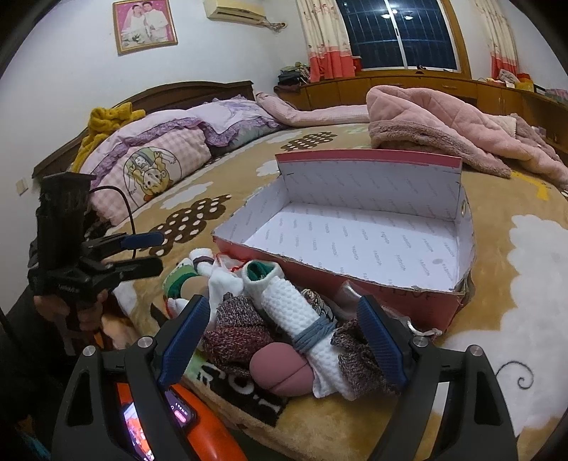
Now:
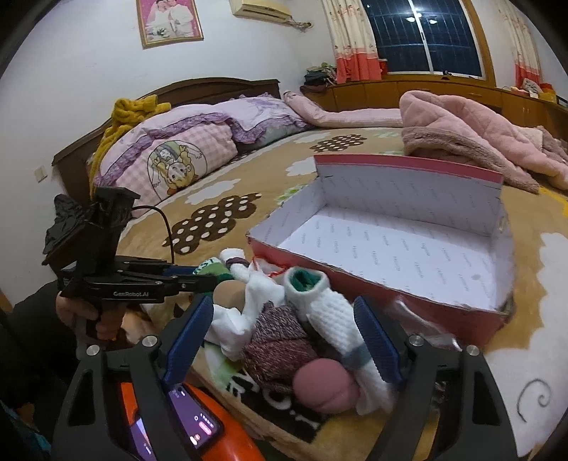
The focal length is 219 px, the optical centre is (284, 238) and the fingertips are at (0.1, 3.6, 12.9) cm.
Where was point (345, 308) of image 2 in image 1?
[292, 294]
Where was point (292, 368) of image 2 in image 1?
[246, 352]
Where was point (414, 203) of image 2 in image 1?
[375, 194]
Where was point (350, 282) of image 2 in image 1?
[300, 271]
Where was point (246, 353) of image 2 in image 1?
[204, 338]
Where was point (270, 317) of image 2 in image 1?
[227, 306]
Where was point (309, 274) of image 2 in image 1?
[263, 265]
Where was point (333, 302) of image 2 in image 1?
[280, 289]
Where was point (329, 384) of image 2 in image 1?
[282, 366]
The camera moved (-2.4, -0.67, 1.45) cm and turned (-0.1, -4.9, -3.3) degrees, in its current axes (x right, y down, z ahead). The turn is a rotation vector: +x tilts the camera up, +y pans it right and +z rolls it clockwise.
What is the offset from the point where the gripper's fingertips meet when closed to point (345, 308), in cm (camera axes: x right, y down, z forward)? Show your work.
Match in image 1: (292, 294)
Lens distortion: too large to triangulate
Depth ≈ 13.5 cm
Right of the camera ≈ 4.0 cm
Down from the camera ≈ 4.6 cm
Offset = (right, down, depth) - fingertips = (4.0, 4.6, 13.5) - (0.1, 3.6, 12.9) = (3.9, 1.0, 0.6) cm
Between the fingers? maybe
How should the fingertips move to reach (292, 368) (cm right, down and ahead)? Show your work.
Match in image 1: (246, 352)
Lens distortion: too large to triangulate
Depth ≈ 12.6 cm
Right of the camera ≈ 0.5 cm
Down from the camera ≈ 8.6 cm
Offset = (right, down, depth) - fingertips = (0.5, 8.6, 12.6) - (0.1, 3.6, 12.9) = (0.4, 5.0, -0.3) cm
Between the fingers? no
